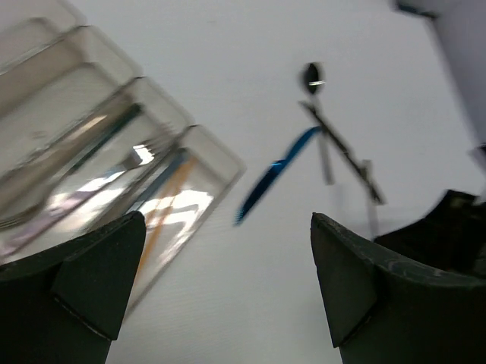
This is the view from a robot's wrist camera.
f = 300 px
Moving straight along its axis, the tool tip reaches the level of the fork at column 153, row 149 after 18 cm.
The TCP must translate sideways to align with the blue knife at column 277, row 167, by 6 cm right.
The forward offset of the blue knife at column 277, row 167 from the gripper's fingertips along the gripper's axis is 21 cm.
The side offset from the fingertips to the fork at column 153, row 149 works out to 10 cm left.
